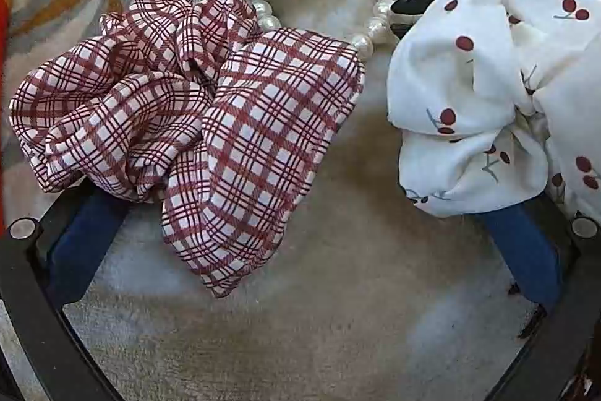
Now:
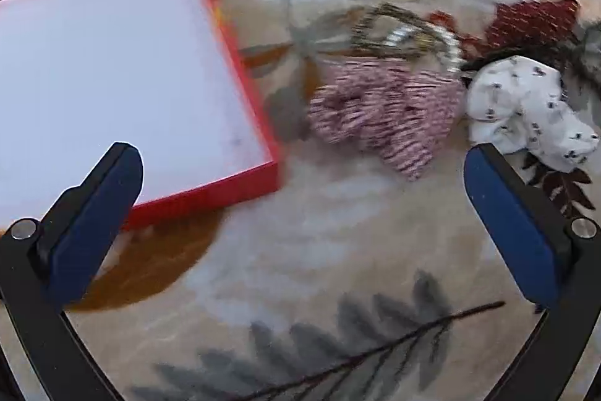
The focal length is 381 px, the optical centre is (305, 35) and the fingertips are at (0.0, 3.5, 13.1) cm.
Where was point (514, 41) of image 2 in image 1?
out of view
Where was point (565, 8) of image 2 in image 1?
out of view
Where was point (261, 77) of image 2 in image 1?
[38, 45]
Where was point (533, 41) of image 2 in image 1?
out of view
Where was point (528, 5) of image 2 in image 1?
out of view
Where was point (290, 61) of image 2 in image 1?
[89, 9]
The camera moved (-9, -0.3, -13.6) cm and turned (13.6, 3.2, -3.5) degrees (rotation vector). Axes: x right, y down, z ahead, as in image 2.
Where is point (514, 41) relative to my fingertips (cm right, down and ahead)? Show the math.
In image 1: out of view, so can't triangulate
Estimated depth ≈ 26.4 cm
Right of the camera ≈ 16.3 cm
Down from the camera ≈ 0.5 cm
Offset = (right, down, depth) - fingertips = (16.3, 0.5, 26.4) - (0.0, 3.5, 13.1) = (16.3, -3.0, 13.3) cm
Between the fingers? no
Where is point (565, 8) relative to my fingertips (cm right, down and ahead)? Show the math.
In image 1: out of view, so can't triangulate
Estimated depth ≈ 26.1 cm
Right of the camera ≈ 21.5 cm
Down from the camera ≈ -2.3 cm
Offset = (right, down, depth) - fingertips = (21.5, -2.3, 26.1) - (0.0, 3.5, 13.1) = (21.5, -5.8, 13.0) cm
Between the fingers? no
